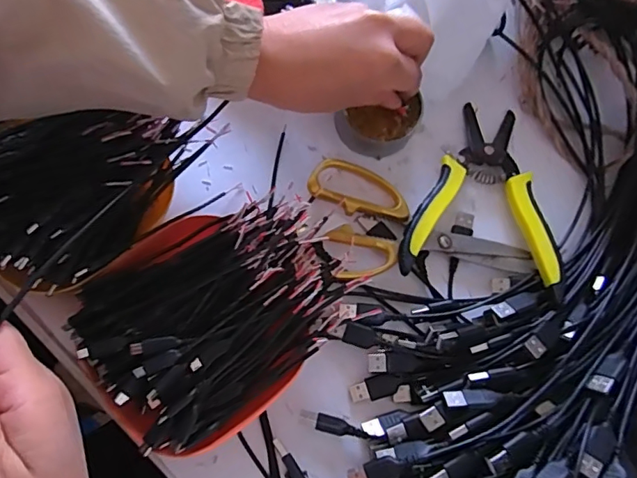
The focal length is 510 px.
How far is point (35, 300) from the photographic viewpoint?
33.5cm

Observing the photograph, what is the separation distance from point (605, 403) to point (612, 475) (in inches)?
1.74

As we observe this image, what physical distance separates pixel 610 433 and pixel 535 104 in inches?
9.79

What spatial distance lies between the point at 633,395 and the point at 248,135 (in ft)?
1.04

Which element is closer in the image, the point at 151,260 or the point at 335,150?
the point at 151,260

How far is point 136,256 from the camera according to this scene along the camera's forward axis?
1.112 ft

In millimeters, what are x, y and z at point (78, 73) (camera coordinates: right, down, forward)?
(-124, -85, 259)

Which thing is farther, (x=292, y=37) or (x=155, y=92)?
(x=292, y=37)

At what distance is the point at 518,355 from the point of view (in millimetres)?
358

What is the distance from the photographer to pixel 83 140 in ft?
1.10

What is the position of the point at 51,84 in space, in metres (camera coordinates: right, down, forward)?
(-0.145, -0.084, 0.273)

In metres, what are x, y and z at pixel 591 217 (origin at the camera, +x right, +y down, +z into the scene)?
(0.204, -0.015, 0.403)

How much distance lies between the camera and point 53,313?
13.45 inches

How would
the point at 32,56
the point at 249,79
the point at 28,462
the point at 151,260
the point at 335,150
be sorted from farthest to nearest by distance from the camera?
the point at 335,150
the point at 151,260
the point at 249,79
the point at 32,56
the point at 28,462

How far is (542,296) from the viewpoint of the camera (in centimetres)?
37.6

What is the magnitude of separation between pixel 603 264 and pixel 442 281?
0.379 ft

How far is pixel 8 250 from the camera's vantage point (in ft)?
1.02

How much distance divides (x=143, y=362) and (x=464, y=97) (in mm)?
323

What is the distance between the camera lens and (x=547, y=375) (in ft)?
1.15

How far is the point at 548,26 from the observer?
0.42 meters

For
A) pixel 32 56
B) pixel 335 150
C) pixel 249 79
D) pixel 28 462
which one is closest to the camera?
pixel 28 462

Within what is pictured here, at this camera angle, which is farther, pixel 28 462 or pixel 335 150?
pixel 335 150

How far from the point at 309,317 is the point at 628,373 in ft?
0.69
